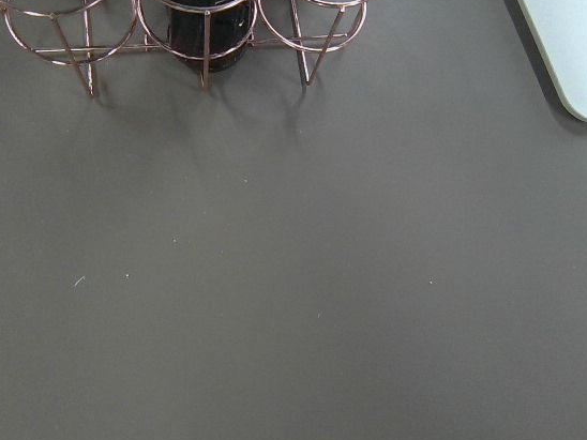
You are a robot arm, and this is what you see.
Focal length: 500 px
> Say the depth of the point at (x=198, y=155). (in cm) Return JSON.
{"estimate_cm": 40.5}
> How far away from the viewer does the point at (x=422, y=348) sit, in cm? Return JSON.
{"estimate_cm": 40.9}
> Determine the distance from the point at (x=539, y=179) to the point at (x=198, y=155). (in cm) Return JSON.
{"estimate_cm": 31.1}
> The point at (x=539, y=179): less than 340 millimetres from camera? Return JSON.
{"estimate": false}
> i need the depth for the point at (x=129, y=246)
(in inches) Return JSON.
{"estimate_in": 15.0}
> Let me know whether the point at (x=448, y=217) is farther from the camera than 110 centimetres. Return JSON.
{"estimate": false}
